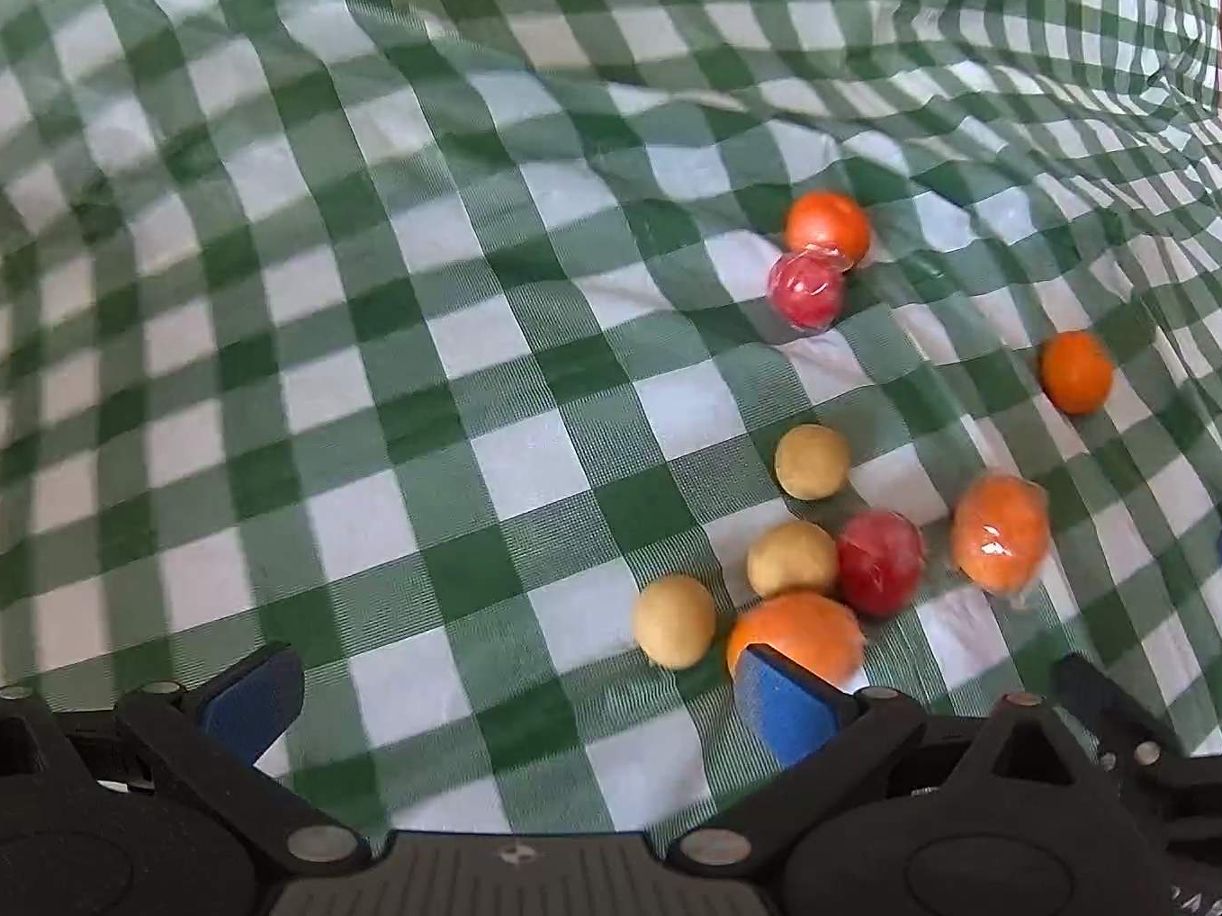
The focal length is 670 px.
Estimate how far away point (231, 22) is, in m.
0.23
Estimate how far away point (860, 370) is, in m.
0.24
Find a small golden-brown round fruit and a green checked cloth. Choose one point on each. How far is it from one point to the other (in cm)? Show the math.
Small golden-brown round fruit: at (675, 619), depth ≈ 18.7 cm
Green checked cloth: at (325, 254), depth ≈ 27.3 cm
Gap across the image ≈ 19.2 cm
Depth gap = 27.3 − 18.7 = 8.6 cm
Distance = √(gap across the image² + depth gap²) = √(19.2² + 8.6²) = 21.0 cm
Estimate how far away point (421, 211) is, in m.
0.27
